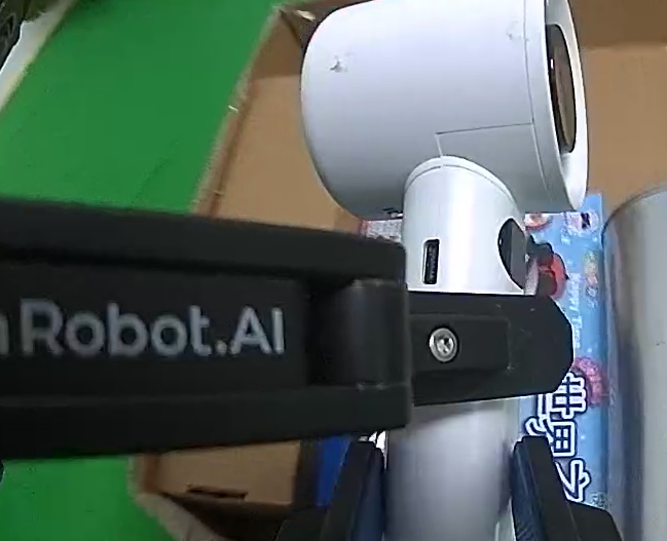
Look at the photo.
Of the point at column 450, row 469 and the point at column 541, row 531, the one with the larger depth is the point at column 450, row 469.
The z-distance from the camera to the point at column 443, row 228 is 0.114m.
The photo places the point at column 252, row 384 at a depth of 0.064m.
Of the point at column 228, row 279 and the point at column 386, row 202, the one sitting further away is the point at column 386, row 202.
